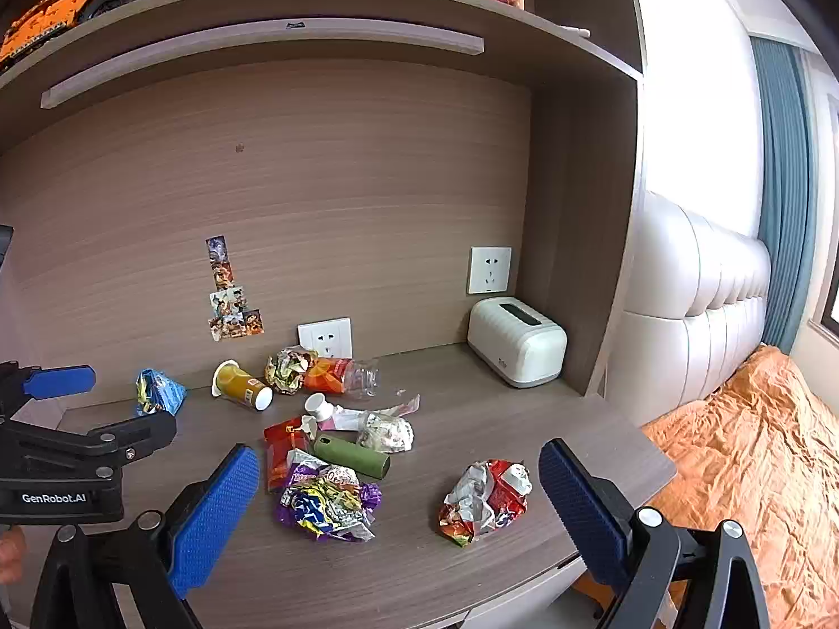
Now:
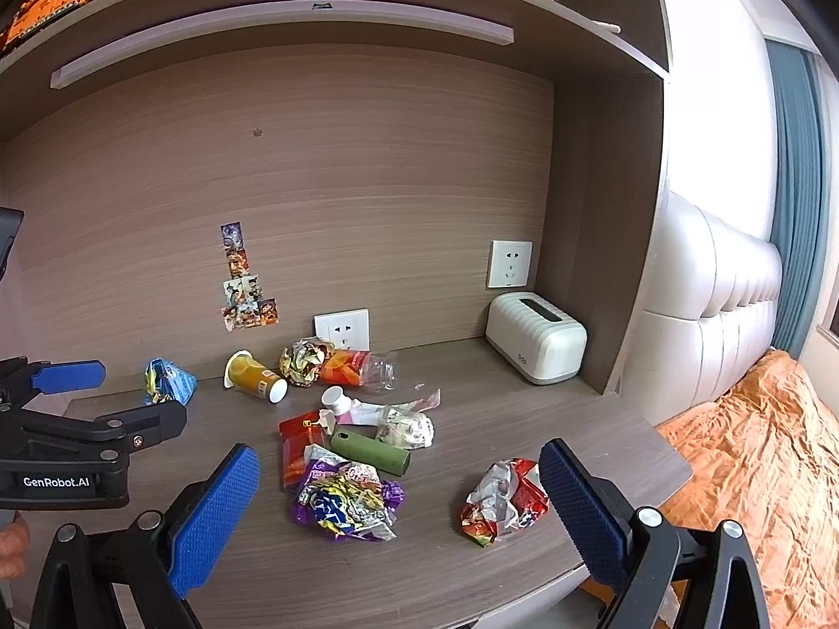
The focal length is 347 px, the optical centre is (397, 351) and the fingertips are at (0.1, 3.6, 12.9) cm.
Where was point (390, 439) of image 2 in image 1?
[370, 443]
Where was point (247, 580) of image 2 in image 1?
[234, 580]
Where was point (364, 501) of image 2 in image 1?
[342, 501]
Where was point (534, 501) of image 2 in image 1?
[510, 501]
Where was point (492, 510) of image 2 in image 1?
[468, 510]
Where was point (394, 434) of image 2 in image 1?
[374, 438]
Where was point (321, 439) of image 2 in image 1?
[303, 444]
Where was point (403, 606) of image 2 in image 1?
[383, 604]
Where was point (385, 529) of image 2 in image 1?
[363, 529]
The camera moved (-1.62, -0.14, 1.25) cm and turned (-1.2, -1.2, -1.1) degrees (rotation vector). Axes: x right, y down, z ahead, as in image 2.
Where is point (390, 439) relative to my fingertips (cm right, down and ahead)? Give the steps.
In image 1: (370, 443)
Lens distortion: small
Without the rotation = (370, 443) rotated by (1.2, 1.2, 1.1) degrees = (376, 435)
Disparity in x = 376 − 390 = -14 px
Pixels from centre = 376 − 397 = -21 px
Depth = (focal length × move right − pixels from centre × move ahead) ÷ disparity = (347 × (-1.62) − (-21) × 1.25) ÷ (-14) = (-562.14 − (-26.25)) ÷ (-14) = -535.89 ÷ (-14) = 38.3 cm
Right of the camera ≈ -0.8 cm
Down from the camera ≈ 9.9 cm
From the fingertips = (right, down, depth) − fingertips = (-0.8, 9.9, 38.3) − (0.1, 3.6, 12.9) = (-0.9, 6.3, 25.4) cm
Would the fingertips close on that exact spot? no
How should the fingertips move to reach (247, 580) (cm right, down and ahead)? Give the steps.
In image 1: (234, 580)
Lens distortion: too large to triangulate
Depth ≈ 24.6 cm
Right of the camera ≈ -13.8 cm
Down from the camera ≈ 21.1 cm
From the fingertips = (right, down, depth) − fingertips = (-13.8, 21.1, 24.6) − (0.1, 3.6, 12.9) = (-13.9, 17.5, 11.7) cm
Would the fingertips close on that exact spot? no
